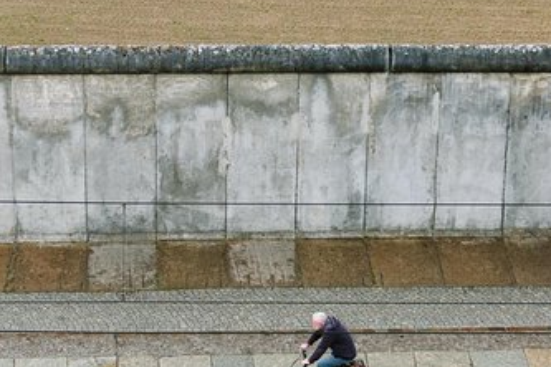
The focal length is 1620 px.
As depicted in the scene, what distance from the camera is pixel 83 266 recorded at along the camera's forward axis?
79.0ft

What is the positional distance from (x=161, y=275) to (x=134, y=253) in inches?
25.4

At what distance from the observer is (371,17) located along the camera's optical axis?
3453 centimetres

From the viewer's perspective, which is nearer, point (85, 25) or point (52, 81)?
point (52, 81)

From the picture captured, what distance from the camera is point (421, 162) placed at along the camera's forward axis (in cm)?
2475

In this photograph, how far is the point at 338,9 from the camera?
115 ft

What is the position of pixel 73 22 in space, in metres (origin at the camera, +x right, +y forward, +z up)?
(-4.22, 33.84, 3.37)

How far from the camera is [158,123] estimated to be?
956 inches

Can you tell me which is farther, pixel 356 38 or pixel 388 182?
pixel 356 38

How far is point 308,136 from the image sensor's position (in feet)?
80.4

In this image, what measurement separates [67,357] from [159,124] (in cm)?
404

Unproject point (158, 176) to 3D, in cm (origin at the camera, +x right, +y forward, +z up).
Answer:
(-178, 2447, 11)

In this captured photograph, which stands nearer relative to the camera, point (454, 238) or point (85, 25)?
point (454, 238)

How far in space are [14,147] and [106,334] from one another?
11.3 ft

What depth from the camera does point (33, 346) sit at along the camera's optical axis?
73.5ft

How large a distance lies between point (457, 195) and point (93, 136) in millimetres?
5640

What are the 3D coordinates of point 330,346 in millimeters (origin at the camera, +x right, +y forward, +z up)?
(704, 20857, -2102)

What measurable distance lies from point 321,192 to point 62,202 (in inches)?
155

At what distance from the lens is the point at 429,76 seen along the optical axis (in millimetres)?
24360

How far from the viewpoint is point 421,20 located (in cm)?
3438

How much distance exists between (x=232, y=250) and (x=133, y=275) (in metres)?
1.61
